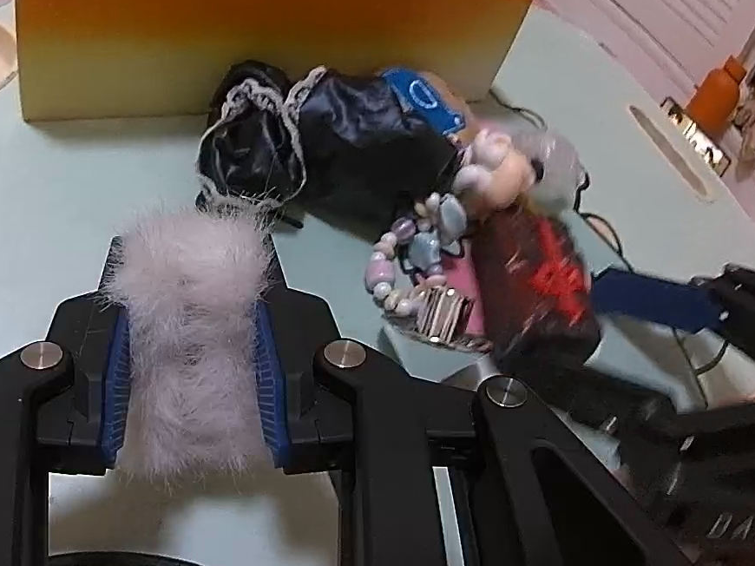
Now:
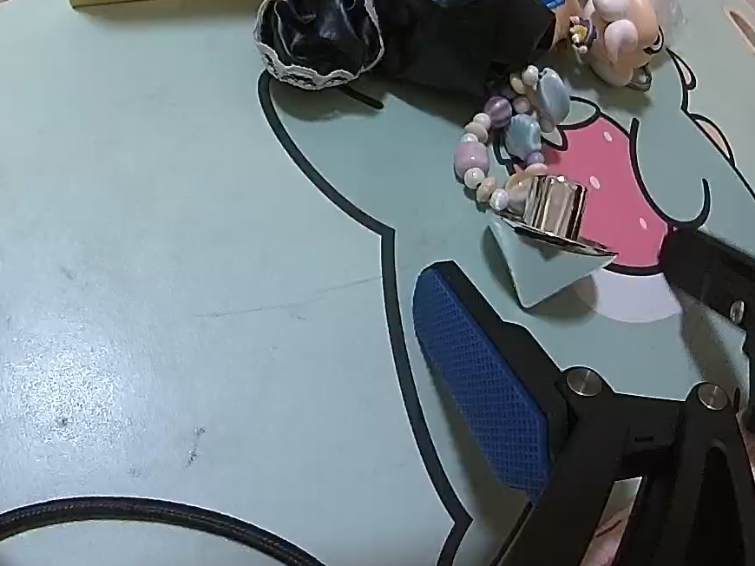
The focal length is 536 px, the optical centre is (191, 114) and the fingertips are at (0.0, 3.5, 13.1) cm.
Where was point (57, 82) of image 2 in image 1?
[13, 195]
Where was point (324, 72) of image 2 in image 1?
[254, 201]
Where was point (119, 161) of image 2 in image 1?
[74, 276]
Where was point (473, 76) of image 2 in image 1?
[382, 202]
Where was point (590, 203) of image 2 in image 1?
[475, 312]
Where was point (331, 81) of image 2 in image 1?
[260, 208]
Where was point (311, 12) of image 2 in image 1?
[244, 146]
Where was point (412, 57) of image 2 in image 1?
[330, 186]
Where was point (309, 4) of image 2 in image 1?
[243, 139]
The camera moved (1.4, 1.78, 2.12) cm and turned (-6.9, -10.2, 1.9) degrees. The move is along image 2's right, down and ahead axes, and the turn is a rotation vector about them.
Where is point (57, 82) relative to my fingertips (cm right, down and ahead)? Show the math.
In image 1: (13, 195)
Lens distortion: too large to triangulate
Depth by eye: about 16.1 cm
Right of the camera = (x - centre x) * depth / focal length = (57 - 191) * 16.1 / 536 = -4.0 cm
Down from the camera = (y - centre y) * depth / focal length = (82 - 114) * 16.1 / 536 = -1.0 cm
From the fingertips = (right, down, depth) - fingertips = (-4.0, -1.0, 16.1) - (0.0, 3.5, 13.1) = (-4.0, -4.5, 3.0) cm
Between the fingers? no
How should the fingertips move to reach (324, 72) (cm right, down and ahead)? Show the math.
In image 1: (254, 201)
Lens distortion: small
With the camera's turn undone = (254, 201) rotated by (6.9, 10.2, -1.9) degrees = (354, 134)
Disparity in y = 134 - 72 = 62 px
Pixels from centre = 134 - 114 = 20 px
Depth = (focal length * move down - pixels from centre * move ahead) / disparity = (536 * 1.78 - 20 * 2.12) / 62 = (954.08 - 42.4) / 62 = 911.68 / 62 = 14.7 cm
Right of the camera = (x - centre x) * depth / focal length = (324 - 191) * 14.7 / 536 = 3.6 cm
Down from the camera = (y - centre y) * depth / focal length = (72 - 114) * 14.7 / 536 = -1.2 cm
From the fingertips = (right, down, depth) - fingertips = (3.6, -1.2, 14.7) - (0.0, 3.5, 13.1) = (3.6, -4.7, 1.6) cm
Between the fingers? no
